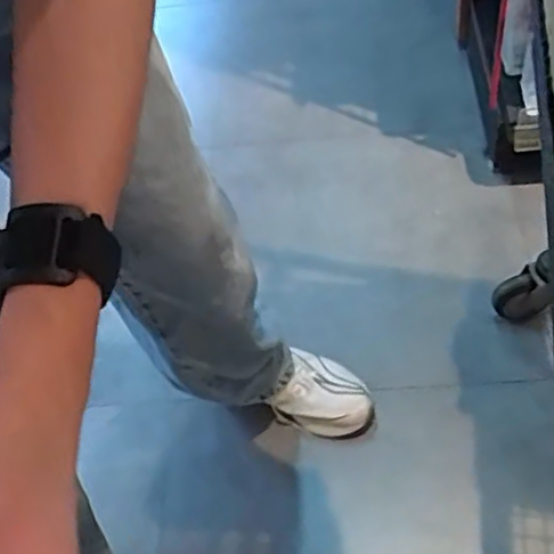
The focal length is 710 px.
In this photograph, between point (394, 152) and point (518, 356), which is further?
point (394, 152)

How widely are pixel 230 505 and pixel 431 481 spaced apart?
0.287 meters

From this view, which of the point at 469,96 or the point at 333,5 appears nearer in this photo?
the point at 469,96

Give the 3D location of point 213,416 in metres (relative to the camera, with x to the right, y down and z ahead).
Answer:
(-0.092, 0.208, 1.097)

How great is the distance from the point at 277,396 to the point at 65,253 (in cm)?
80.2

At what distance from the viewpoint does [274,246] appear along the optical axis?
1349 mm

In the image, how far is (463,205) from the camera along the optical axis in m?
1.338

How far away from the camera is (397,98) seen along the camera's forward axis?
5.246 ft

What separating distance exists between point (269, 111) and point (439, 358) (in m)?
0.756

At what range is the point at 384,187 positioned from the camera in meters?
1.386

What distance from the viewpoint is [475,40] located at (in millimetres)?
1431

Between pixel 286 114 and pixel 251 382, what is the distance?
769mm

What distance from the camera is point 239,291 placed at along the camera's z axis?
77.2 centimetres

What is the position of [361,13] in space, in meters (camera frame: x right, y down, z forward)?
(0.236, -0.723, 1.875)

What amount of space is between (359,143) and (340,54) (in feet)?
1.217

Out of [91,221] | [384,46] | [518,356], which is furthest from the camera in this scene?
[384,46]

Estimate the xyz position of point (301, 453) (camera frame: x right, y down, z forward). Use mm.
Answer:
(40, 260, 1079)

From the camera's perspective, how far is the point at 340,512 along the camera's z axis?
3.397ft

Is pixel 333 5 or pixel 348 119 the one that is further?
pixel 333 5

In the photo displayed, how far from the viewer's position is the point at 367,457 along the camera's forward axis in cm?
107.1

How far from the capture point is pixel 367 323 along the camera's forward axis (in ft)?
3.900

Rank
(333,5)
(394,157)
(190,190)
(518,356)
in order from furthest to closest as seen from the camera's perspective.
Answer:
(333,5), (394,157), (518,356), (190,190)

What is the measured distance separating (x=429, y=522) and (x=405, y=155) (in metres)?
0.742
